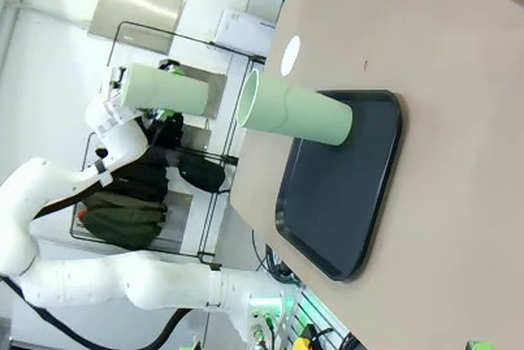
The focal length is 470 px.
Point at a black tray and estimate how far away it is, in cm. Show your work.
Location: (330, 194)
Endpoints: (312, 261), (361, 91)
Size in pixels = √((361 - 312)² + (261 - 91)²) = 177 px
Actual size ≈ 26.5 cm
Depth = focal length · actual size / size in pixels = 470 · 26.5 / 177 = 70.4 cm
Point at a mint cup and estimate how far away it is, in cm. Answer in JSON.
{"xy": [273, 104], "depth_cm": 62.8}
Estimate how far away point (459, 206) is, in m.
0.464
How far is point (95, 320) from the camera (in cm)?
422.1
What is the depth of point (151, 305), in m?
1.003
